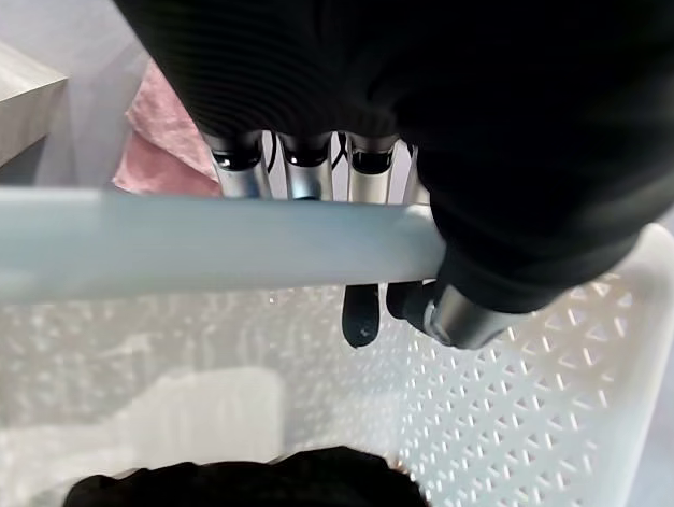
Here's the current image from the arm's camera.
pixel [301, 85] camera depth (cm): 6.8
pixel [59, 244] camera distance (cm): 6.4
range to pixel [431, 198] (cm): 7.2
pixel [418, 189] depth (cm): 11.6
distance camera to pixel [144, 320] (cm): 17.6
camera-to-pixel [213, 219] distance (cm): 7.4
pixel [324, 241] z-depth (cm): 8.3
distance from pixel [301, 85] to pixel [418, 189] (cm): 6.0
